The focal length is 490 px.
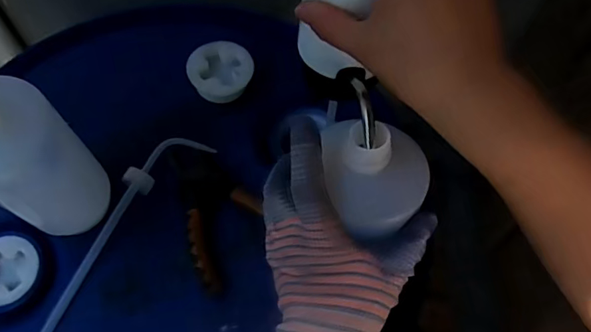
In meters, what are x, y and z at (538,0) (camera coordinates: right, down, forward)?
(0.537, -0.363, 1.173)

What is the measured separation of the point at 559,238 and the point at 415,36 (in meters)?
0.140

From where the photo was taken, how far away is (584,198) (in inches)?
10.65

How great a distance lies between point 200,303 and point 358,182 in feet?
0.723

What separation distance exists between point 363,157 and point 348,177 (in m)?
0.023

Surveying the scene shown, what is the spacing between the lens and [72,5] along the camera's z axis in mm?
1158

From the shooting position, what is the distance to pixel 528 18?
1202 millimetres

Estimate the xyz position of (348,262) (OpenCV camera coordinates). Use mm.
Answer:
(32, 62, 310)

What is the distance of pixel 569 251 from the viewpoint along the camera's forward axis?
28.4 cm

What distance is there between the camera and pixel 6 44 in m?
1.227

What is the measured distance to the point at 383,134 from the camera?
0.319 m

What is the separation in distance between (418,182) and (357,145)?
2.23 inches

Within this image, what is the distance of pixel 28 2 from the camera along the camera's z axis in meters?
1.176

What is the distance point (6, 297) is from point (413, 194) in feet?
1.335

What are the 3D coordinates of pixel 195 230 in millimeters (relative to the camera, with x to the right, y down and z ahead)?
(-100, 65, 477)

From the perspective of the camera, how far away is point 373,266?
313 mm

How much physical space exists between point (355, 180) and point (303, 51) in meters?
0.120

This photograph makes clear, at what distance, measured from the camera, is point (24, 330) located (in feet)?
1.513
